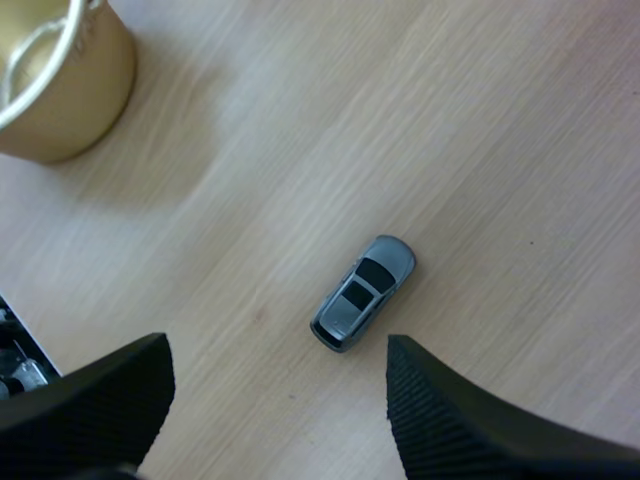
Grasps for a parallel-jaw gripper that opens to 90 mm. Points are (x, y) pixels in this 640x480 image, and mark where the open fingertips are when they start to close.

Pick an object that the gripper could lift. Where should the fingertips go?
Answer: [[331, 266], [401, 322]]

